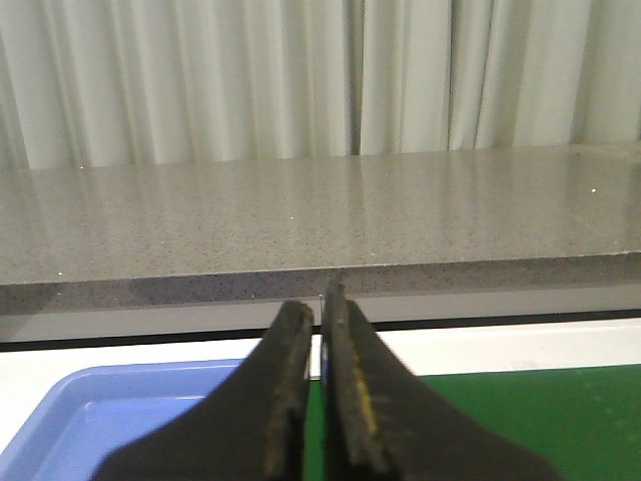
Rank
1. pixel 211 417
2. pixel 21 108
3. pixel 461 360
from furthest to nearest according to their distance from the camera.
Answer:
pixel 21 108 → pixel 461 360 → pixel 211 417

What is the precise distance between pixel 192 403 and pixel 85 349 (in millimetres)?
201

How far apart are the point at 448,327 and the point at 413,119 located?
0.635 meters

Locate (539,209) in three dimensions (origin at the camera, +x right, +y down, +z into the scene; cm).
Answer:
(33.9, -1.3, 76.8)

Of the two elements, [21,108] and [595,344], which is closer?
[595,344]

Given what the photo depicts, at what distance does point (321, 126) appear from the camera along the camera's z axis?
1166 millimetres

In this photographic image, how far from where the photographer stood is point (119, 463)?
0.192ft

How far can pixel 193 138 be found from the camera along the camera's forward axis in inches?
46.62

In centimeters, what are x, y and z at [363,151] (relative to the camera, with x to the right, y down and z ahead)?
(10.1, -16.1, 118.9)

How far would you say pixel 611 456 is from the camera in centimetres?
34.8

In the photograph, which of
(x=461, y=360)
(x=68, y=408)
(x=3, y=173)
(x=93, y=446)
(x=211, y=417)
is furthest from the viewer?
(x=3, y=173)

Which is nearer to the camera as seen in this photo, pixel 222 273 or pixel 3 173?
pixel 222 273

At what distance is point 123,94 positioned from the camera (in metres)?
1.149

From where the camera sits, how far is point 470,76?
111.6 cm

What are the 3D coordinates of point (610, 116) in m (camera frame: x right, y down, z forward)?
(0.694, -0.243, 1.189)

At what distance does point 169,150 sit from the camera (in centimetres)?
117.9

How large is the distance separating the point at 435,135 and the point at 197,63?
22.40 inches

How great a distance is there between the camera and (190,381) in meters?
0.532

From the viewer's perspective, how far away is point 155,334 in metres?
0.639

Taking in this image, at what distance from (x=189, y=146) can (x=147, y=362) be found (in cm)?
70.2

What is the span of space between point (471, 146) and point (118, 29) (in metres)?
0.849

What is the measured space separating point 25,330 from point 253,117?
2.268ft

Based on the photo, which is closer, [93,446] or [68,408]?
[93,446]
